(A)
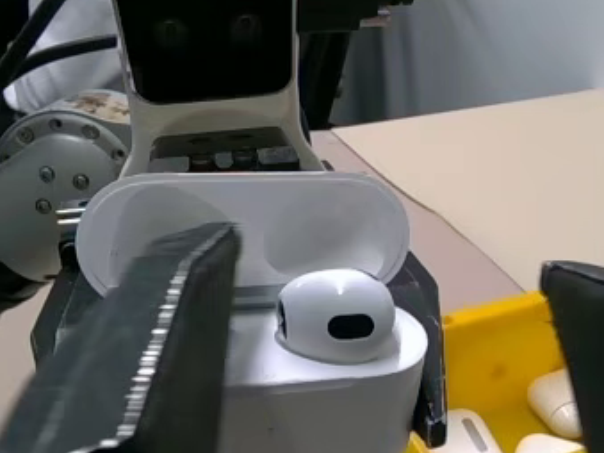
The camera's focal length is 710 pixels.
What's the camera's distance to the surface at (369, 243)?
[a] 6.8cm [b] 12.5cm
b
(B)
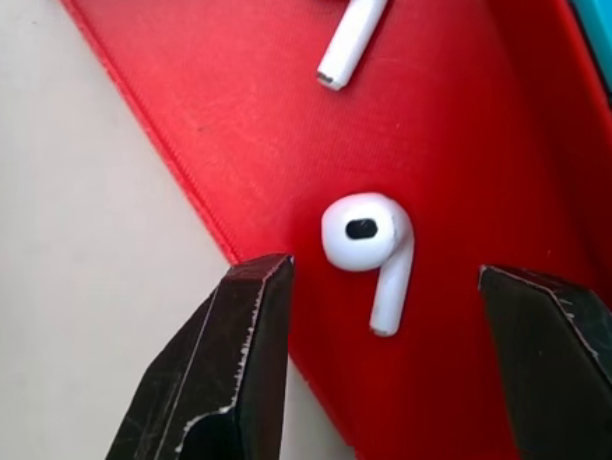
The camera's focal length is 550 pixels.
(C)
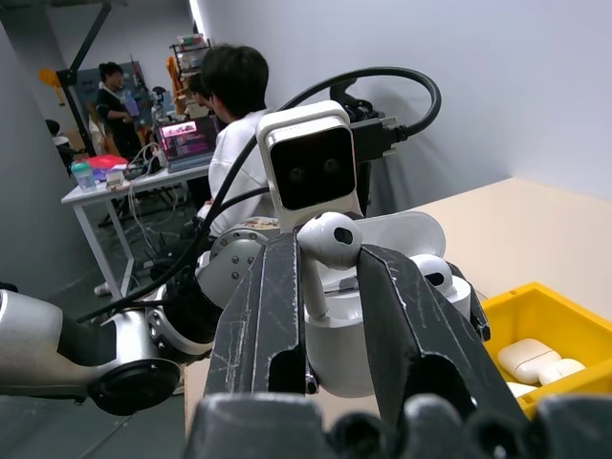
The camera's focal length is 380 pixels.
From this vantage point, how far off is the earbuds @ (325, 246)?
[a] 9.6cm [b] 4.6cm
a
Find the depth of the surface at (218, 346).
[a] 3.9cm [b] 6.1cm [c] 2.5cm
b
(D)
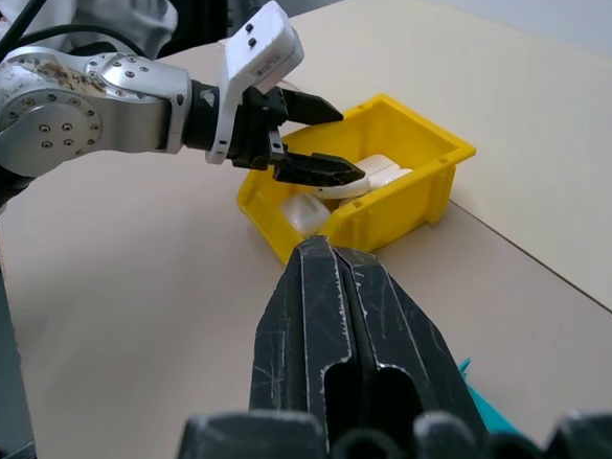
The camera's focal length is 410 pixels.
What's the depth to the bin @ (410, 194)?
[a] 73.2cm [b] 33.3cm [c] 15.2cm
b
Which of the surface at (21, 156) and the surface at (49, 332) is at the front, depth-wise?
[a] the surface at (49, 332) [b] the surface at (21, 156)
b
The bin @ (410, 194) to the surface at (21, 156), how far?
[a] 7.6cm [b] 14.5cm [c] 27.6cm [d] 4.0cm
c
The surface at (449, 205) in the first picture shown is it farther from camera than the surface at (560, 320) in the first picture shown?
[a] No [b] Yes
b
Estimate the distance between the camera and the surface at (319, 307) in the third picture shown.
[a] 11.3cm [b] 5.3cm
a
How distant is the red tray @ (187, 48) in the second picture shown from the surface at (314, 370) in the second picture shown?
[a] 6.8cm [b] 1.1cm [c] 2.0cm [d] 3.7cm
a
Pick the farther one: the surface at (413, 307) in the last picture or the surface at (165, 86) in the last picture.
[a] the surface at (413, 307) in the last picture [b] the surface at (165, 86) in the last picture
b
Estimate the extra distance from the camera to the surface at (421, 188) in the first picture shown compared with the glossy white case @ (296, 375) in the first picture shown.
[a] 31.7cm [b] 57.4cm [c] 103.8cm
b
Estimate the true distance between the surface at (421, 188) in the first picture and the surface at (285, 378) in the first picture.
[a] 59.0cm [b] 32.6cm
a
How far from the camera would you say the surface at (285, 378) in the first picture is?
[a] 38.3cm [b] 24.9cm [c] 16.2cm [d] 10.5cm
d
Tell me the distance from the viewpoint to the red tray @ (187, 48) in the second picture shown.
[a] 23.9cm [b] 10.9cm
b
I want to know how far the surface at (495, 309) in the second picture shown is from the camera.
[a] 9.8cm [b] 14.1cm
a
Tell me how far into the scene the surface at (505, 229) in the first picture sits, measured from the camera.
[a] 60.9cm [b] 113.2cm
a
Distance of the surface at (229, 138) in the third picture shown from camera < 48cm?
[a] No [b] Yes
a
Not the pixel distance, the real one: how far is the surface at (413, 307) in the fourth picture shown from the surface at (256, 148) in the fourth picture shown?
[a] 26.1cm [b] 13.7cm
a
